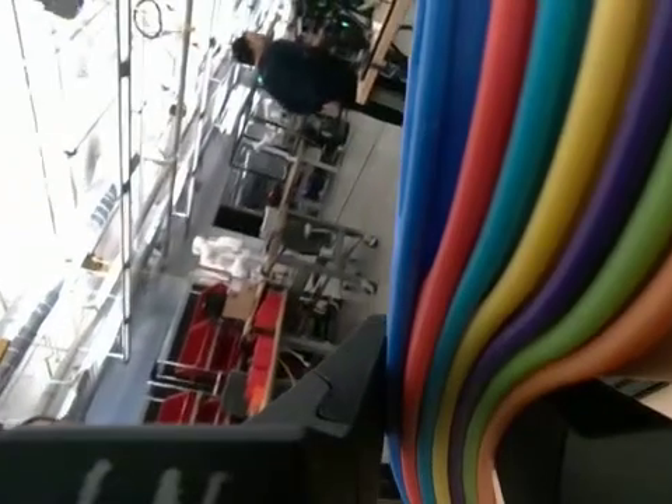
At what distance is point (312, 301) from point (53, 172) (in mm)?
2529

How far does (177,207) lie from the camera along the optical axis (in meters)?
4.95

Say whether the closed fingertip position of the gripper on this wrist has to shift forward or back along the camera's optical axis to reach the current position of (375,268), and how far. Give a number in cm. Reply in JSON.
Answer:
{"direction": "forward", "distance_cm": 399.2}

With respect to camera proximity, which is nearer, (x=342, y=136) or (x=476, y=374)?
(x=476, y=374)

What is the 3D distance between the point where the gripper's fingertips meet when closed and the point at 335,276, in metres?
3.83

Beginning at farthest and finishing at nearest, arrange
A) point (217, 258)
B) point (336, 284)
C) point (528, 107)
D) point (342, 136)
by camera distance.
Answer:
point (342, 136), point (336, 284), point (217, 258), point (528, 107)

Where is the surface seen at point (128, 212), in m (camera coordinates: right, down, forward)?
(-2.059, -0.396, 4.731)

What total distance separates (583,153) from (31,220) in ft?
16.01

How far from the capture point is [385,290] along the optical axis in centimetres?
372.7

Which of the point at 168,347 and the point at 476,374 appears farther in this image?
the point at 168,347

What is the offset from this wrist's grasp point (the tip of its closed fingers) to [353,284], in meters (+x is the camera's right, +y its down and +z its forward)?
(0.151, 0.288, 4.122)

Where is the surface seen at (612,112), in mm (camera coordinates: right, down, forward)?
(29, -15, 44)

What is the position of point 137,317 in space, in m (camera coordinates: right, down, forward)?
(-2.046, 0.680, 4.918)

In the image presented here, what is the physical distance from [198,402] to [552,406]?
4983 mm

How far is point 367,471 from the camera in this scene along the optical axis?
0.07m

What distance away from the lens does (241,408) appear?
3687 millimetres

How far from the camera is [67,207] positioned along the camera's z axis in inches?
179.59

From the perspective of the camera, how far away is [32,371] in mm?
4483

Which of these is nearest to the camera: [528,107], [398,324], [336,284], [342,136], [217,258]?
[528,107]

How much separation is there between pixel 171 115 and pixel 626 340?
512.4cm

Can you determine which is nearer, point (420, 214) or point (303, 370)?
point (420, 214)

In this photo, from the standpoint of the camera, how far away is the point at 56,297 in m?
4.52

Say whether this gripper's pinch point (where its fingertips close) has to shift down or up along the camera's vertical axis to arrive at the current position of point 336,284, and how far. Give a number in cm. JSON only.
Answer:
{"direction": "down", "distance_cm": 31.2}

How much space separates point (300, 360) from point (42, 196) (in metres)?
2.65

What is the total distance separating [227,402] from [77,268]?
2.11 meters

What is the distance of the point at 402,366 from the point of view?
0.254 ft

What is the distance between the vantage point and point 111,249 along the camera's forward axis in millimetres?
4779
